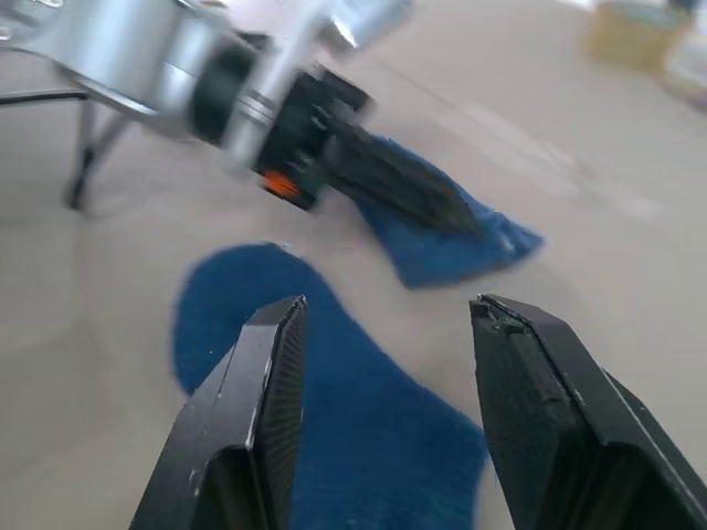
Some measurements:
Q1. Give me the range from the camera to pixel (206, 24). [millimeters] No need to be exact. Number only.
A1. 171

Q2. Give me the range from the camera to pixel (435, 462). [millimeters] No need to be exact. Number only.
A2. 162

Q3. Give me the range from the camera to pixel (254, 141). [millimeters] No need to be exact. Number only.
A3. 185

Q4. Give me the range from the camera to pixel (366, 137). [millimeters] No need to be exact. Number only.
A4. 201

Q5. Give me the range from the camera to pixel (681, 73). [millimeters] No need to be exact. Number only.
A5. 447

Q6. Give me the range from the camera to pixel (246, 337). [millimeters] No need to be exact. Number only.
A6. 76

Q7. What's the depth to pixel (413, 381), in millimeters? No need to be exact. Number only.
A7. 188

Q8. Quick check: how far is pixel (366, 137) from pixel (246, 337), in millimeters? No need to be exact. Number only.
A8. 147

